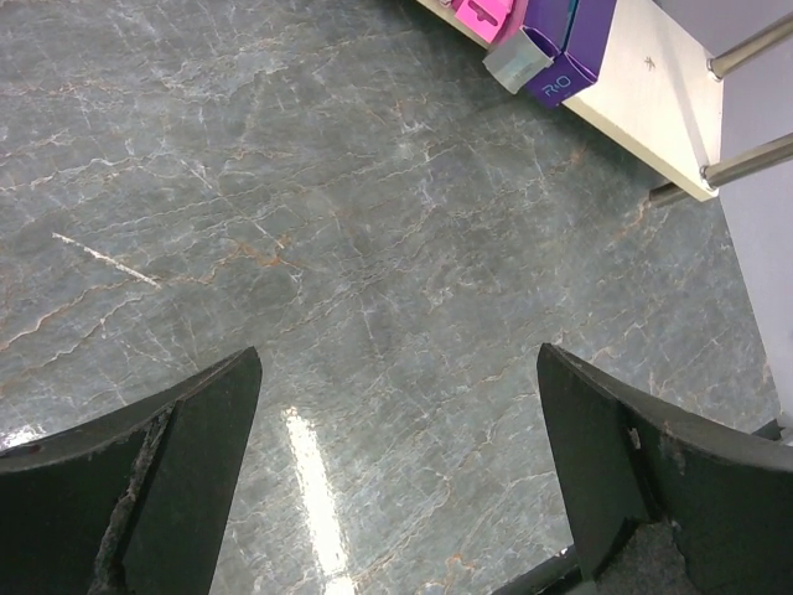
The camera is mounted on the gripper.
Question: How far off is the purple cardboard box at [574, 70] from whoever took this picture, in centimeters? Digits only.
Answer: 38.6

